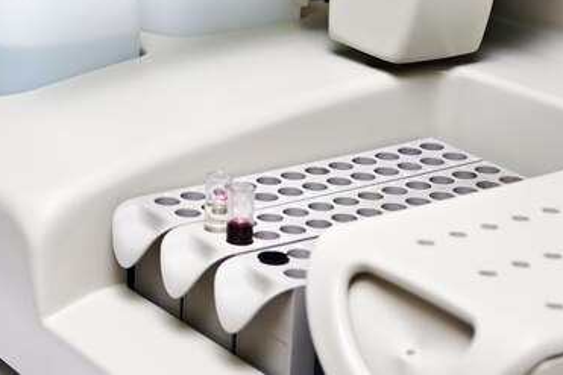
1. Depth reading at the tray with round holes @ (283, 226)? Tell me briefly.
Somewhere near 153 centimetres.
